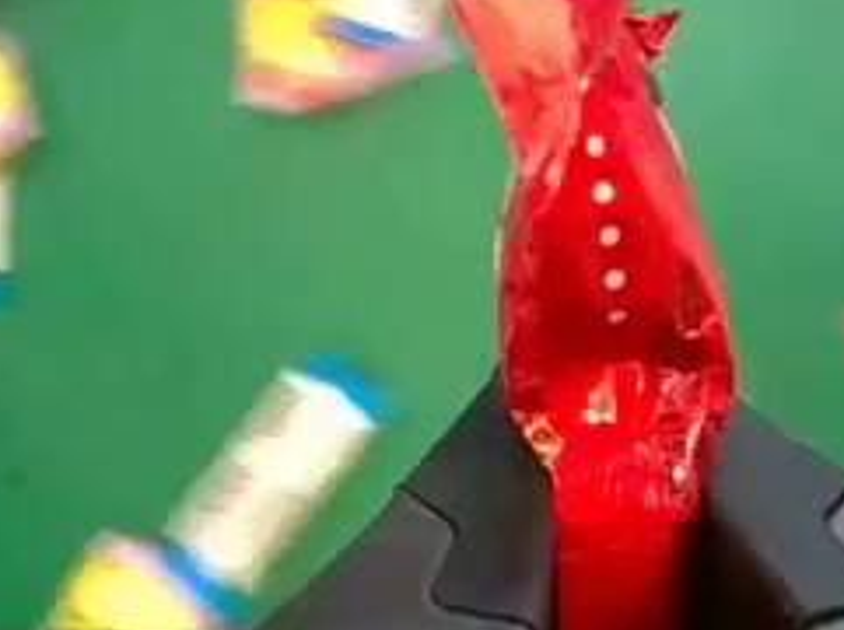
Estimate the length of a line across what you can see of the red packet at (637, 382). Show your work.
Physical span ≈ 1.6 cm
Opposite edges: (508, 403), (733, 368)
Span in the image = √((733 − 508)² + (403 − 368)²) = 228 px
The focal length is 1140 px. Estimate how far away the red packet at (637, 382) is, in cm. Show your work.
Depth = focal length × physical span ÷ span in the image = 1140 × 1.6 ÷ 228 = 8.0 cm
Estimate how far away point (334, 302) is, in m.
0.43
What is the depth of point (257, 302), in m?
0.45
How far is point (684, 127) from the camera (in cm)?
39.9
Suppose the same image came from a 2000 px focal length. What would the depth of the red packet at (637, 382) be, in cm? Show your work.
Depth = focal length × physical span ÷ span in the image = 2000 × 1.6 ÷ 228 = 14.0 cm
